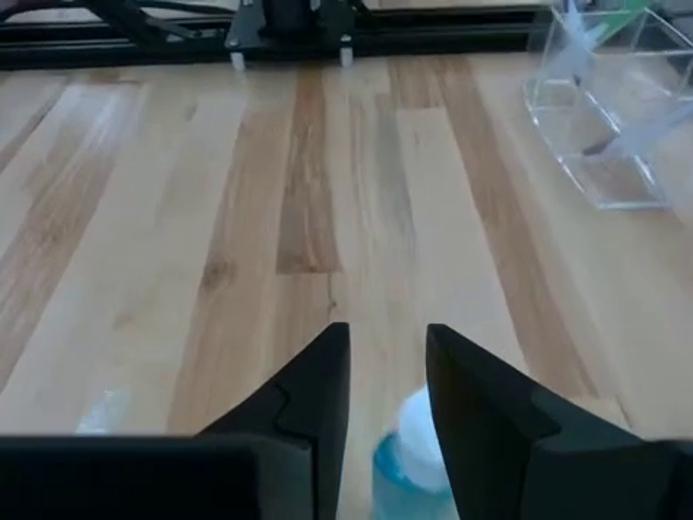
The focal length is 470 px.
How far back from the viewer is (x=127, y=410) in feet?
0.731

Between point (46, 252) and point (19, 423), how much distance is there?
0.120m

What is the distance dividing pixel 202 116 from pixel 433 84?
0.694 feet

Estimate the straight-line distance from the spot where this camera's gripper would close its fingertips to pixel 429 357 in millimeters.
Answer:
15

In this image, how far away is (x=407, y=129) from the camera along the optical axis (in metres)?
0.384

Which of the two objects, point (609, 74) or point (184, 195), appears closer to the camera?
point (184, 195)

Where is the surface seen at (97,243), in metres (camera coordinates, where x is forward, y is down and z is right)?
(0.301, -0.011, -0.162)

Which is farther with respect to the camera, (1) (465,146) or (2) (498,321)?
(1) (465,146)

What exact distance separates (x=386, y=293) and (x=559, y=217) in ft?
0.435

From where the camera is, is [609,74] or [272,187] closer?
[272,187]

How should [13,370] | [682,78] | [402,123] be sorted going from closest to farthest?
[13,370] → [402,123] → [682,78]

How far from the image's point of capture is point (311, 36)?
459mm

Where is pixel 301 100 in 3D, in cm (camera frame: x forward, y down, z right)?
(42.0, -14.3, -4.1)

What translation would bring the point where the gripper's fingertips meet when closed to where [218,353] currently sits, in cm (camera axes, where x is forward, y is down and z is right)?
(13.4, 3.0, -7.7)

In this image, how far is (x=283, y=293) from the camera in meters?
0.270

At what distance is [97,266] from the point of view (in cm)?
28.7

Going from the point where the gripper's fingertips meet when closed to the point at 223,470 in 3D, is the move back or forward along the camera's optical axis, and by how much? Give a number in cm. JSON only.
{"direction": "back", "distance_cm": 7.5}

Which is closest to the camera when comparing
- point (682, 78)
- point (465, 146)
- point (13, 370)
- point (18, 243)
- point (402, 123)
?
point (13, 370)

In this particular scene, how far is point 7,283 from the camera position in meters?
0.280

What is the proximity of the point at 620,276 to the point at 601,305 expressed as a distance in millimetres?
27

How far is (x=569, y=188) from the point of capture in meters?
0.327

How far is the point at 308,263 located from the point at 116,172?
180 mm

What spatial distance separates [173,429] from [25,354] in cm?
9.9

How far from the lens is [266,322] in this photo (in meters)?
0.256

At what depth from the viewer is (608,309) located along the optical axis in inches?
10.07

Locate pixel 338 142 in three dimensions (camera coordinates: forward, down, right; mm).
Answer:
(374, -94, -6)

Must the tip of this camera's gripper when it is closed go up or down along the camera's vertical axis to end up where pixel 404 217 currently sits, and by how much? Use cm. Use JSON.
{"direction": "up", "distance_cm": 4.7}
